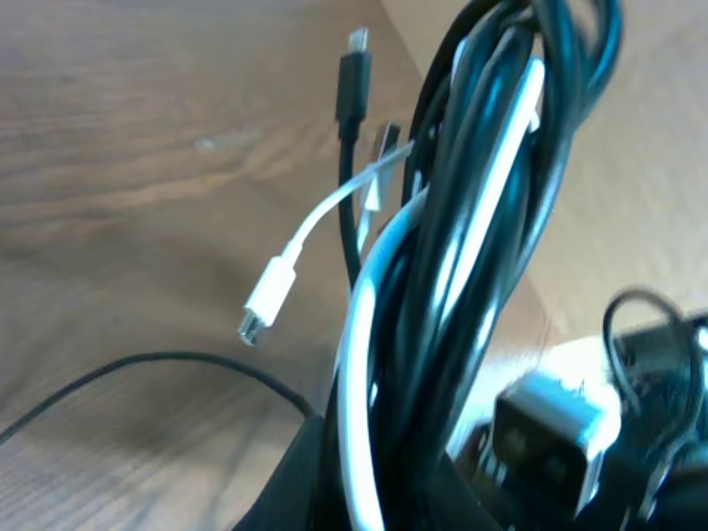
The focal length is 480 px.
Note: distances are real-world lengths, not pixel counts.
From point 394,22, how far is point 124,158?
25.03 inches

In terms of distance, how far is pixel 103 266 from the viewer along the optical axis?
337mm

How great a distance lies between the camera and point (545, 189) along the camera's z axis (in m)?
0.073

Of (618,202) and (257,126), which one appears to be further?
(618,202)

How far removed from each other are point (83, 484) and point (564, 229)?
77.0 centimetres

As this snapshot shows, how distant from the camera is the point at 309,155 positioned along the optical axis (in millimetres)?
552

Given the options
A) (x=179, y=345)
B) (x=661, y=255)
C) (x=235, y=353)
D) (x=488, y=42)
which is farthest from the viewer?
(x=661, y=255)

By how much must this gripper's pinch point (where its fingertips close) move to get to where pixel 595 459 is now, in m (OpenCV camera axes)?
(0.091, 0.039, 0.083)

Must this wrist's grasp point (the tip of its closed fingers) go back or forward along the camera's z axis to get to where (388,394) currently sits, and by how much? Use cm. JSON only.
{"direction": "back", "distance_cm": 2.4}

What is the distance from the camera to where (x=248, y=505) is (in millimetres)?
354

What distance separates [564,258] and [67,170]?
2.497ft

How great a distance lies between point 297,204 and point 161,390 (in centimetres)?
24.1

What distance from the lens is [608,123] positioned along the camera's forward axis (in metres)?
0.721

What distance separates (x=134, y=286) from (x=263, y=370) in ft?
0.407

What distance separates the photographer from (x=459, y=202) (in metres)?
0.069

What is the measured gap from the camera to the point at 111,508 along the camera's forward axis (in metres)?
0.290

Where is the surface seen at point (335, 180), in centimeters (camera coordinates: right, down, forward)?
(-2.2, -10.1, 57.4)

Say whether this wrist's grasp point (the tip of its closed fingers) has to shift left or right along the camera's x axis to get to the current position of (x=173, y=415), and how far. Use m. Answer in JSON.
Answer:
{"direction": "left", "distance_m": 0.127}

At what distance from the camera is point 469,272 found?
0.070 metres

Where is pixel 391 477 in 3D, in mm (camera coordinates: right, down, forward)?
(5, 30, 68)

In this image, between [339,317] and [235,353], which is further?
[339,317]

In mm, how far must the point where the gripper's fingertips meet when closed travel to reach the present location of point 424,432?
30

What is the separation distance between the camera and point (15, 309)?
28.9 centimetres

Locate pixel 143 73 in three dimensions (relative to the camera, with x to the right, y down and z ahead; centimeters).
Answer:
(-18.6, -17.0, 42.1)

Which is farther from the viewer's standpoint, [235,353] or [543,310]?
[543,310]

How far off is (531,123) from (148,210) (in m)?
0.361

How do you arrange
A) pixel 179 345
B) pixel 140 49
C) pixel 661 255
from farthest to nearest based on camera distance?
1. pixel 661 255
2. pixel 140 49
3. pixel 179 345
